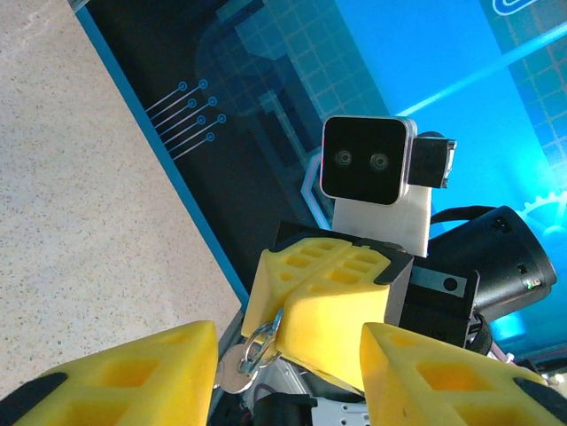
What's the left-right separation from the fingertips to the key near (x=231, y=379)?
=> Left 1.6 centimeters
